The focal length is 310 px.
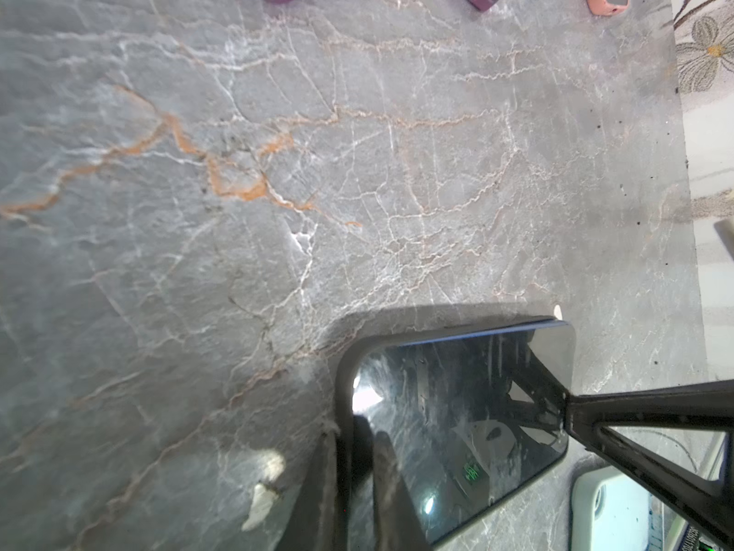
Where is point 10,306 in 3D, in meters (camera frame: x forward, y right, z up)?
(0.060, -0.073, -0.006)

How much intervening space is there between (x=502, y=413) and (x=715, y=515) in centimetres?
9.3

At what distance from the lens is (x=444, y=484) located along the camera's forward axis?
4.51 inches

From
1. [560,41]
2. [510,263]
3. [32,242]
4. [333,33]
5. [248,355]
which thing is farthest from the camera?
[560,41]

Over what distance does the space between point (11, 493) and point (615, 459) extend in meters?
0.223

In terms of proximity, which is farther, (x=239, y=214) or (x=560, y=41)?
(x=560, y=41)

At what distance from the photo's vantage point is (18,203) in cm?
6.1

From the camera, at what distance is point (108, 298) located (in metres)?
0.069

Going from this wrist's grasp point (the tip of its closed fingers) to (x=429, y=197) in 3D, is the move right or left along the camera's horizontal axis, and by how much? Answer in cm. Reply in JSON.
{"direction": "right", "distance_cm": 3.1}

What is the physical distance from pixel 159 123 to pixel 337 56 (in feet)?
0.215

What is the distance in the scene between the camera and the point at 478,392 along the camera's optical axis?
12.3 centimetres

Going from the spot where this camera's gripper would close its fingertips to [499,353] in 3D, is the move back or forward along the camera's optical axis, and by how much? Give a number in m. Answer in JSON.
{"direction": "forward", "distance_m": 0.036}

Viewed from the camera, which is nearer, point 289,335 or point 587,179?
point 289,335

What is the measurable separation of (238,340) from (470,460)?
99 millimetres

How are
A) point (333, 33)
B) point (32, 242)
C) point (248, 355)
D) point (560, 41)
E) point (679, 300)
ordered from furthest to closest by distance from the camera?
point (679, 300)
point (560, 41)
point (333, 33)
point (248, 355)
point (32, 242)

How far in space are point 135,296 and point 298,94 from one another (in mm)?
74

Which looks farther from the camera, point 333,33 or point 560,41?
point 560,41

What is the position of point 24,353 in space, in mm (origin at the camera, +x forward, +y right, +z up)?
(61, -71, -15)

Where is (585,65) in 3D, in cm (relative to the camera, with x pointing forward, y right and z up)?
(24.4, 16.9, 15.3)

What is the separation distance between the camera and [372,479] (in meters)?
0.097

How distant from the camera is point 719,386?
0.142m

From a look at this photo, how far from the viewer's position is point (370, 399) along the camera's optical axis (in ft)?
0.313

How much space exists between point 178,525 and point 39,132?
9.1cm

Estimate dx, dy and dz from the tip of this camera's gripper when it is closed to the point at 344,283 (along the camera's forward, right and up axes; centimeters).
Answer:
(1.2, -0.3, 4.7)

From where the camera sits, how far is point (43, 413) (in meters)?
0.062

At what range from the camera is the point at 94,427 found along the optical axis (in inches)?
2.62

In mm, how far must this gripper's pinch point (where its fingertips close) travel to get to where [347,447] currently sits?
3
